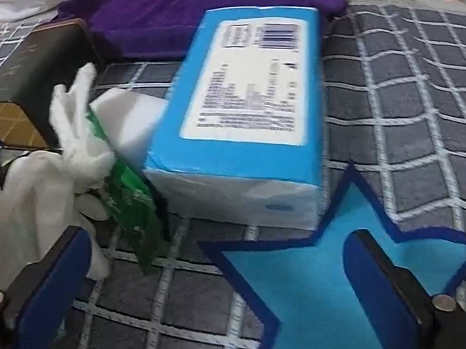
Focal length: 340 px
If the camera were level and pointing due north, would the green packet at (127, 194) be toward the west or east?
West.
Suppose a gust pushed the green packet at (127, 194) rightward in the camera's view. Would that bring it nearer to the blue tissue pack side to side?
Yes.
